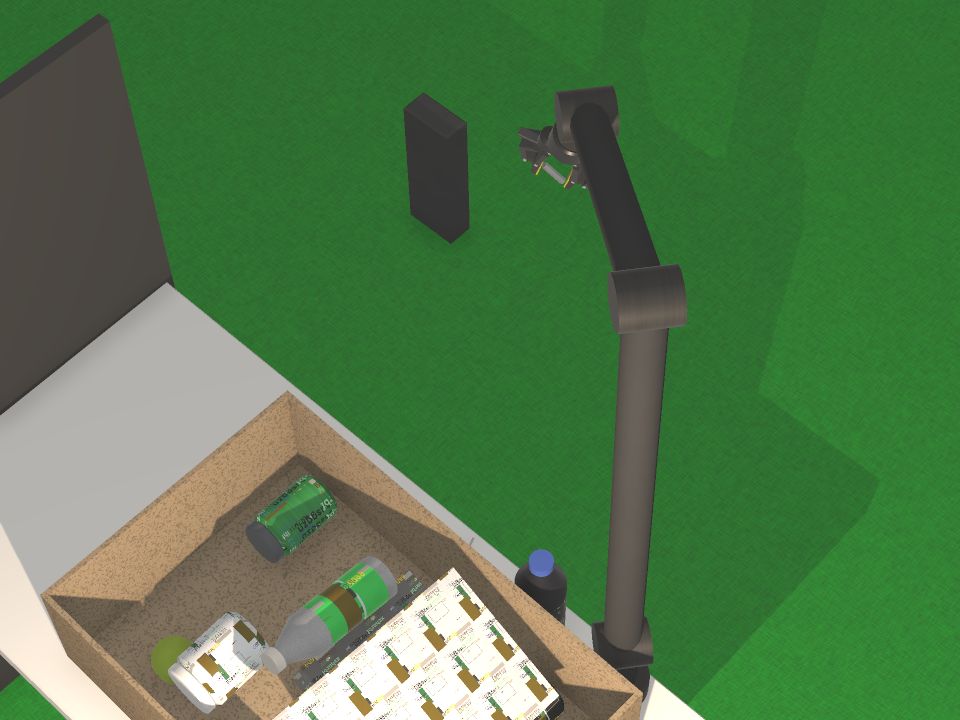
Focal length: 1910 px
1. Give me the range from the camera to the point at x=284, y=579.
1. 0.61 m 2. 1.22 m 3. 2.47 m
3.
2. The bottle at pixel x=332, y=614 is how far from the camera?
1. 0.91 m 2. 0.58 m 3. 1.43 m 4. 2.25 m
4.
3. Who is nearer to the camera, the point at x=668, y=255 or the point at x=62, y=564?
1. the point at x=668, y=255 2. the point at x=62, y=564
2.
4. Say the depth of the point at x=641, y=636.
1. 1.06 m 2. 2.25 m
2.
